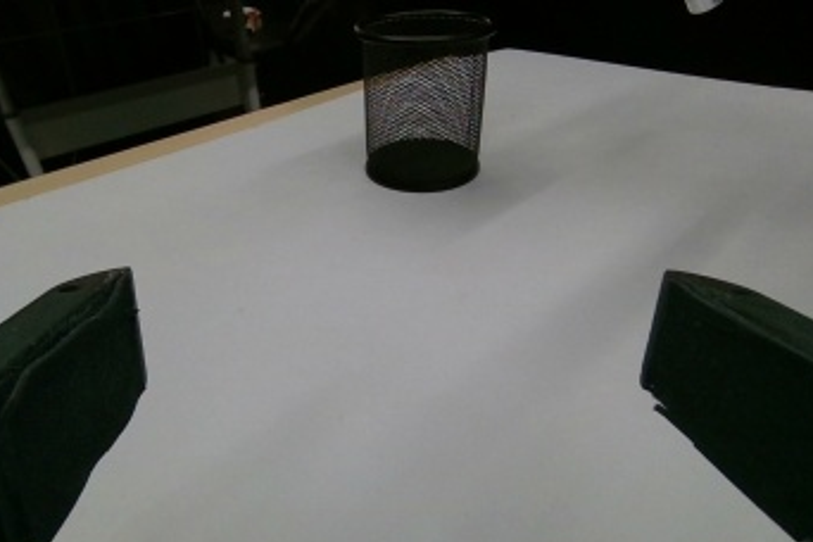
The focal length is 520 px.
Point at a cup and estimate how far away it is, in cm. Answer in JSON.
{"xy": [424, 101], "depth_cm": 32.3}
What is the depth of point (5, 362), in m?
0.062
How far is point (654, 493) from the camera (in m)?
0.174
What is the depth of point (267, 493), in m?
0.181
